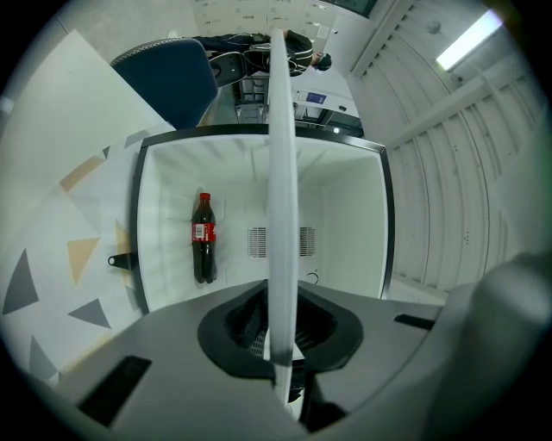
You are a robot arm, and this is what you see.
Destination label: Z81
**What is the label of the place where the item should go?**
Z81

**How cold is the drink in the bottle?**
The photo can't show the drink's temperature, so I can't tell.

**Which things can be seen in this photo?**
In view are a bottle with a red cap, a white box-like compartment with slatted vents, a dark blue chair, a person in the background, a bright ceiling light and part of a gripper.

**What's the distance from my viewpoint to the small slatted vent @ [259, 243]? A rough figure will do.**
37 cm

**From where the camera is, is the bottle @ [203, 239] the more distant one compared to the point @ [281, 172]?**
yes

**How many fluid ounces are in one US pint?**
There are 16 US fluid ounces in one US pint.

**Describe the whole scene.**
A wide fisheye view looks into a white, dark-edged compartment where a dark drink bottle with a red label sits near one side. A pale upright strip crosses the middle of the view, and dark gripper parts fill the lower edge. Beyond the compartment are a blue chair, a person and a pale room with a bright light, and a surface with grey and tan shapes lies to the left.

